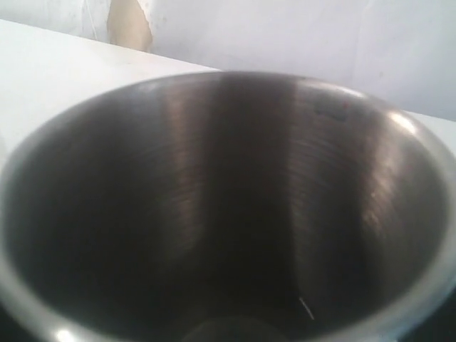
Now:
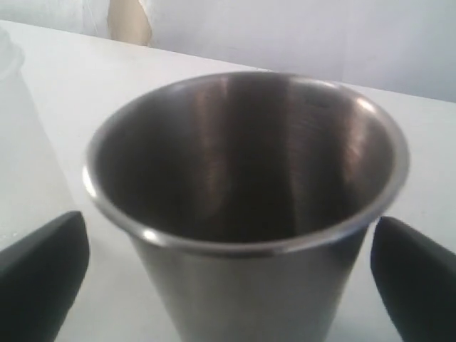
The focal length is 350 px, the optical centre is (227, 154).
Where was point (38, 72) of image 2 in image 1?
[28, 73]
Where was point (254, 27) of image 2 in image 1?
[259, 36]
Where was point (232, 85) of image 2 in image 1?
[222, 86]
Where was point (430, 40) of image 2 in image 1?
[448, 56]
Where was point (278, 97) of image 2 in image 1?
[281, 104]
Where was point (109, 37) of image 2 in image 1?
[106, 41]
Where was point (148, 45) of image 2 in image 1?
[148, 51]
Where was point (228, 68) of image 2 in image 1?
hidden
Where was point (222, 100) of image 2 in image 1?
[208, 105]
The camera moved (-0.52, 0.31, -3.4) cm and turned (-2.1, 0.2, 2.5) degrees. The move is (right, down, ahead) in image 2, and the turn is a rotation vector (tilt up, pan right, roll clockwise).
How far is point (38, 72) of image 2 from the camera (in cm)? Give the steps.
Same point in image 1: (28, 73)
Lens distortion: small
Without the rotation = (28, 73) rotated by (2.1, -0.2, -2.5) degrees = (21, 68)
Disparity in x = 21 - 38 = -17 px
Pixels from centre = 21 - 227 = -206 px
Depth = (focal length * move right - pixels from centre * move ahead) / disparity = (350 * (-0.52) - (-206) * (-3.4)) / (-17) = (-182 - 700.4) / (-17) = -882.4 / (-17) = 51.9 cm
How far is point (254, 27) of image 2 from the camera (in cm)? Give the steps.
Same point in image 1: (259, 36)
Lens distortion: small
Without the rotation = (259, 36) rotated by (2.1, -0.2, -2.5) degrees = (253, 20)
Disparity in y = 20 - 27 = -7 px, too small to triangulate
Estimated depth: about 50.6 cm
